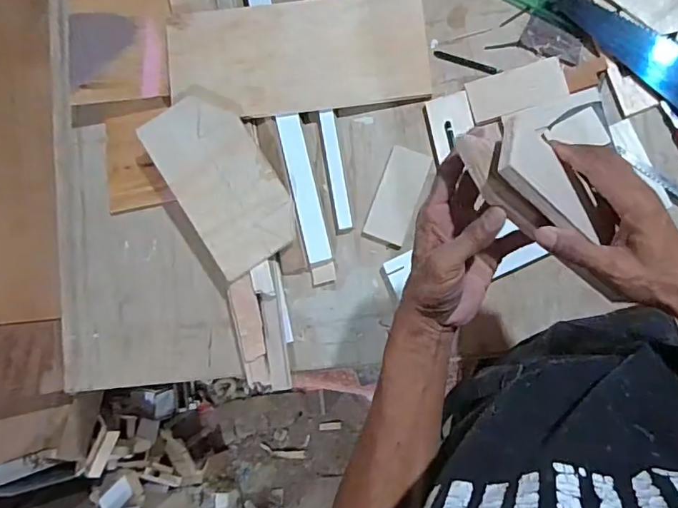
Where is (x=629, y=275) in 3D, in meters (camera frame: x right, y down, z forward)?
(0.208, 0.015, 0.334)

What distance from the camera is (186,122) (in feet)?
2.413

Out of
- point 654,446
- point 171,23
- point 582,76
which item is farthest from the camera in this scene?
point 171,23

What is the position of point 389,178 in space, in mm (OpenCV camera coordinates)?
(75, -109, 716)

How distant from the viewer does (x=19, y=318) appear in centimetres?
130.3

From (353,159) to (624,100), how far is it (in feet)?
1.254

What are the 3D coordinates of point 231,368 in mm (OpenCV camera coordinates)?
(-147, 164, 788)

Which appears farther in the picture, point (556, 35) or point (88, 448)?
point (88, 448)

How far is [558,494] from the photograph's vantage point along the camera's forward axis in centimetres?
25.1

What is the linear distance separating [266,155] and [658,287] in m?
0.548

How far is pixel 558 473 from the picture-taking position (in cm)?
26.5

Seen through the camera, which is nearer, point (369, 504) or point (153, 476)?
point (369, 504)

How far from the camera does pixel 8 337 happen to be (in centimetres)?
128.1

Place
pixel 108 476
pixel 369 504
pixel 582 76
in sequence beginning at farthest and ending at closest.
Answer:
pixel 108 476
pixel 582 76
pixel 369 504

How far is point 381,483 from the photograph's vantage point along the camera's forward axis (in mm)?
408

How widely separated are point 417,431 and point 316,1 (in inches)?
23.85

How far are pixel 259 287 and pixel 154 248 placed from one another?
0.200 meters

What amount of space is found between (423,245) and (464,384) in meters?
0.184

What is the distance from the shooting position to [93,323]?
852 mm

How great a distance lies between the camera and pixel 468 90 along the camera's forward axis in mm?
680

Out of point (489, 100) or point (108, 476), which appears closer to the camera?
point (489, 100)

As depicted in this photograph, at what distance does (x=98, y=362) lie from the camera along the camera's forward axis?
0.852m

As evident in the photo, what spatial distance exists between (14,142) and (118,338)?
745mm
